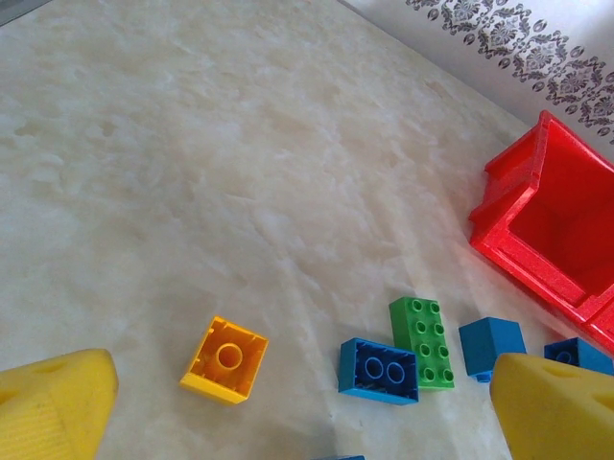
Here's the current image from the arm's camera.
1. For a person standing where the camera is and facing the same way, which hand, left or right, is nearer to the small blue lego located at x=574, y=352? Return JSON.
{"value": "right"}
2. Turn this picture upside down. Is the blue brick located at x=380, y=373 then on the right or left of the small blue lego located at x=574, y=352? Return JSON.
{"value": "right"}
